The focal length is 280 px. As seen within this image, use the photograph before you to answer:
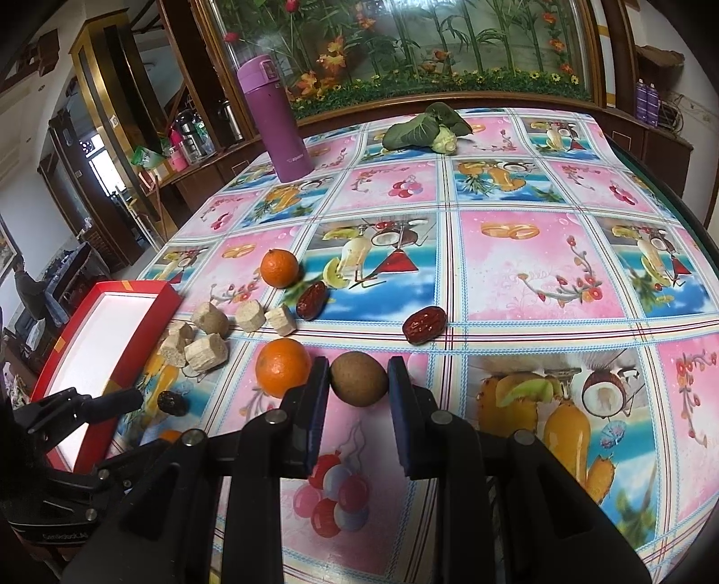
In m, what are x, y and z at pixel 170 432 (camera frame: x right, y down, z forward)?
(-0.139, 0.102, 0.154)

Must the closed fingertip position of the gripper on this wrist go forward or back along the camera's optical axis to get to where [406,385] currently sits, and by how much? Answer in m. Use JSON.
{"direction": "back", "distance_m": 0.031}

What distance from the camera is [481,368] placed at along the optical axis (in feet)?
0.454

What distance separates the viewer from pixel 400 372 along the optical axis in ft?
0.349

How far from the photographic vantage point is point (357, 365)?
113 mm

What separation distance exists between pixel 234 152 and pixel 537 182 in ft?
4.897

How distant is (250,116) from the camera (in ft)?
3.924

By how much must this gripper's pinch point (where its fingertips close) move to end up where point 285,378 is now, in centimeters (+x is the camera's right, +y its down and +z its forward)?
(-3.9, 0.7, 1.0)

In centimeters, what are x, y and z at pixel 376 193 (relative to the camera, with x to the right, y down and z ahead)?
(2.4, -12.0, 30.9)

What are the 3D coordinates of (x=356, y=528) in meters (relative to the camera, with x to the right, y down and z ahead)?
(0.000, 0.109, 0.095)

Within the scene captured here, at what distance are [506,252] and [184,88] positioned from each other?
217.6cm

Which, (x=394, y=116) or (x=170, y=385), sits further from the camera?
(x=394, y=116)

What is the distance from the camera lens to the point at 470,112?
1.295 feet

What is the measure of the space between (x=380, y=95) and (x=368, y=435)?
1.332m

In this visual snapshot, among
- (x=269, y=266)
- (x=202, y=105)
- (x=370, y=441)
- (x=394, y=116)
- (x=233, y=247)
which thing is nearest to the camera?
(x=370, y=441)

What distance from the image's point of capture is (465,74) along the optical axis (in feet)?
2.765

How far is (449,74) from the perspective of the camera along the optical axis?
86.9 centimetres

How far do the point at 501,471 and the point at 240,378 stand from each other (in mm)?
170

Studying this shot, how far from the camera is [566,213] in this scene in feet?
0.667

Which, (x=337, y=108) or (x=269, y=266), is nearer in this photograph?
(x=269, y=266)

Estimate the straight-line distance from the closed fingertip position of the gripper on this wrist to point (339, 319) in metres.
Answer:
0.067

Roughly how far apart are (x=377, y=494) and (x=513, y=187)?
1.012ft

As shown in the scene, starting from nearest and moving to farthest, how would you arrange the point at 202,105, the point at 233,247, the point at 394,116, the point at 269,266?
the point at 269,266 < the point at 233,247 < the point at 394,116 < the point at 202,105

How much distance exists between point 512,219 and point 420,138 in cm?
22.4

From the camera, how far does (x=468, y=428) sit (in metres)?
0.072

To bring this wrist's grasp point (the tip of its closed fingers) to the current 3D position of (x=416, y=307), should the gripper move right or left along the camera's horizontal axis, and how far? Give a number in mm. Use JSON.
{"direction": "right", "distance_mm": 39}
